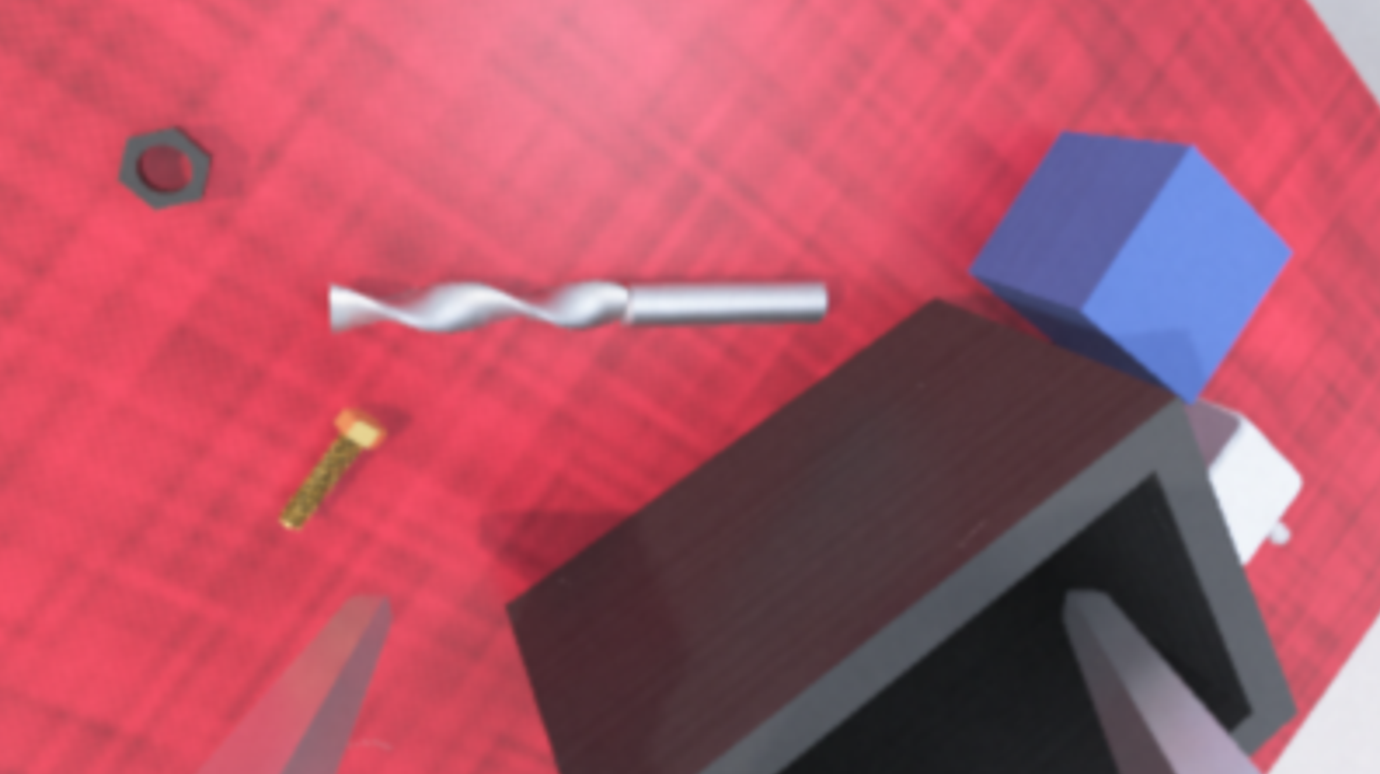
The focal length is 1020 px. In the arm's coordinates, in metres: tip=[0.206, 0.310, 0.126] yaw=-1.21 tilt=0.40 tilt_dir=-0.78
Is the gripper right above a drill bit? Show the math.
Drill bit: pixel (590, 305)
Going straight down, the gripper lands at: (649, 495)
Gap right in the picture ≈ -0.010 m
Gap up in the picture ≈ 0.036 m
Picture right, in the arm's axes = (cos(yaw), sin(yaw)) = (cos(-1.21), sin(-1.21)) = (0.353, -0.936)
Picture up, in the arm's axes = (-sin(yaw), cos(yaw)) = (0.936, 0.353)
Move = gap right * picture right + gap up * picture up = -0.010 * (0.353, -0.936) + 0.036 * (0.936, 0.353) = (0.030, 0.022) m
New position = tip + move = (0.206, 0.310) + (0.030, 0.022) = (0.236, 0.332) m
Distance to move = sqrt(0.030^2 + 0.022^2) = 0.037 m
Lined up (within 0.02 m)? 0.037 >= 0.02, so no
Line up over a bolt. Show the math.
Bolt: pixel (332, 465)
Going straight down, the gripper lands at: (649, 495)
Gap right in the picture ≈ -0.049 m
Gap up in the picture ≈ 0.015 m
Picture right, in the arm's axes = (cos(yaw), sin(yaw)) = (cos(-1.21), sin(-1.21)) = (0.353, -0.936)
Picture up, in the arm's axes = (-sin(yaw), cos(yaw)) = (0.936, 0.353)
Move = gap right * picture right + gap up * picture up = -0.049 * (0.353, -0.936) + 0.015 * (0.936, 0.353) = (-0.003, 0.051) m
New position = tip + move = (0.206, 0.310) + (-0.003, 0.051) = (0.203, 0.361) m
Distance to move = sqrt((-0.003)^2 + 0.051^2) = 0.051 m
Lined up before the move (within 0.02 m)? 0.051 >= 0.02, so no
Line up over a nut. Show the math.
Nut: pixel (148, 186)
Going straight down, the gripper lands at: (649, 495)
Gap right in the picture ≈ -0.067 m
Gap up in the picture ≈ 0.056 m
Picture right, in the arm's axes = (cos(yaw), sin(yaw)) = (cos(-1.21), sin(-1.21)) = (0.353, -0.936)
Picture up, in the arm's axes = (-sin(yaw), cos(yaw)) = (0.936, 0.353)
Move = gap right * picture right + gap up * picture up = -0.067 * (0.353, -0.936) + 0.056 * (0.936, 0.353) = (0.029, 0.082) m
New position = tip + move = (0.206, 0.310) + (0.029, 0.082) = (0.235, 0.392) m
Distance to move = sqrt(0.029^2 + 0.082^2) = 0.087 m
Lined up before the move (within 0.02 m)? 0.087 >= 0.02, so no
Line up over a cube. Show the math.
Cube: pixel (1134, 259)
Going straight down, the gripper lands at: (649, 495)
Gap right in the picture ≈ 0.071 m
Gap up in the picture ≈ 0.043 m
Picture right, in the arm's axes = (cos(yaw), sin(yaw)) = (cos(-1.21), sin(-1.21)) = (0.353, -0.936)
Picture up, in the arm's axes = (-sin(yaw), cos(yaw)) = (0.936, 0.353)
Move = gap right * picture right + gap up * picture up = 0.071 * (0.353, -0.936) + 0.043 * (0.936, 0.353) = (0.065, -0.051) m
New position = tip + move = (0.206, 0.310) + (0.065, -0.051) = (0.271, 0.259) m
Distance to move = sqrt(0.065^2 + (-0.051)^2) = 0.083 m
Lined up before the move (within 0.02 m)? 0.083 >= 0.02, so no
